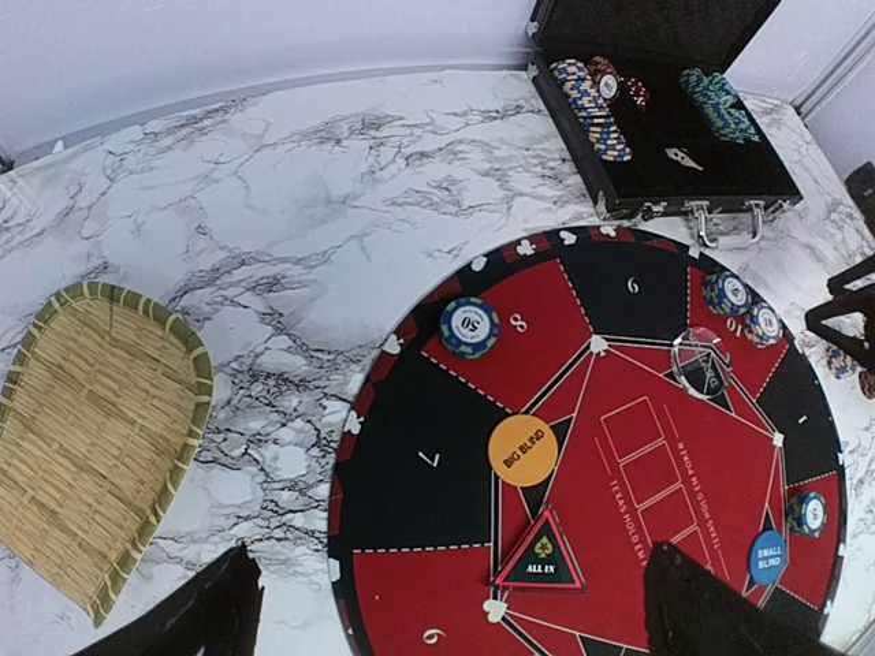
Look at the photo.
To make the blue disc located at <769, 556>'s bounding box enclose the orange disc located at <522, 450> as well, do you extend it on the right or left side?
left
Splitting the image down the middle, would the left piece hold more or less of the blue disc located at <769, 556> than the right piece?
less
